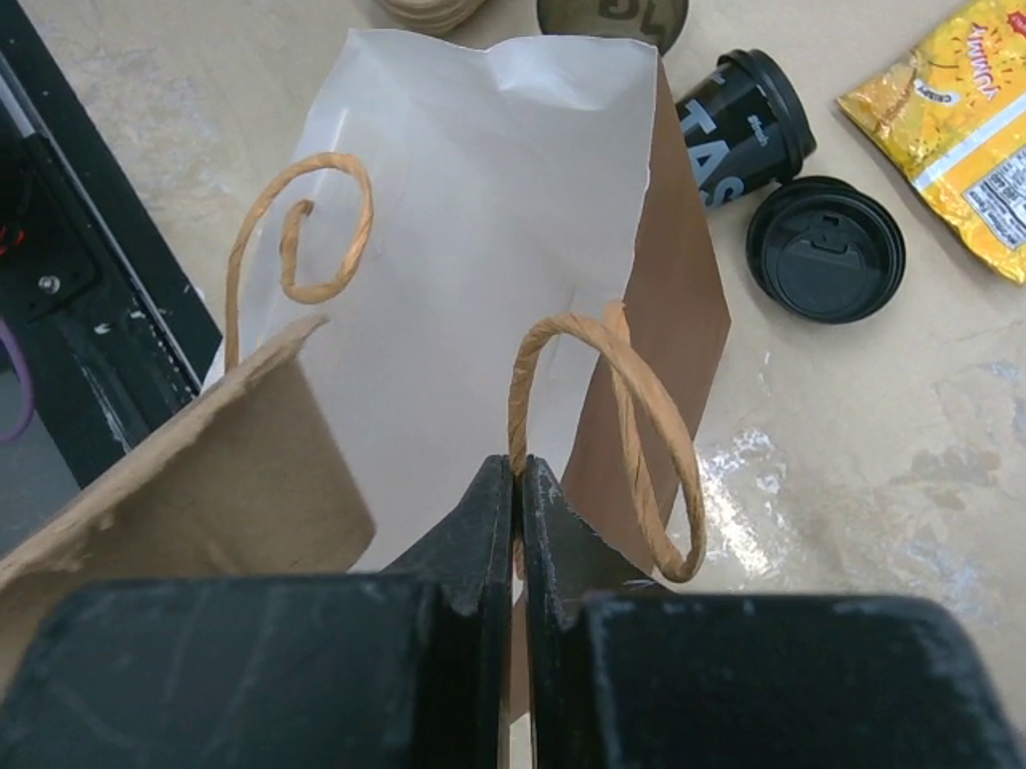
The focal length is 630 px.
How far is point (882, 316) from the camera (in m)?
0.44
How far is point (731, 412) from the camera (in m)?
0.44
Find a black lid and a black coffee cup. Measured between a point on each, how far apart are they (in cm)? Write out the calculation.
Black lid: at (824, 244), depth ≈ 42.1 cm
Black coffee cup: at (749, 140), depth ≈ 37.7 cm
Difference in the image plane ≈ 8.4 cm
Depth difference = 42.1 − 37.7 = 4.4 cm
Straight-line distance = √(difference in the image plane² + depth difference²) = √(8.4² + 4.4²) = 9.5 cm
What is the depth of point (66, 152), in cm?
49.1
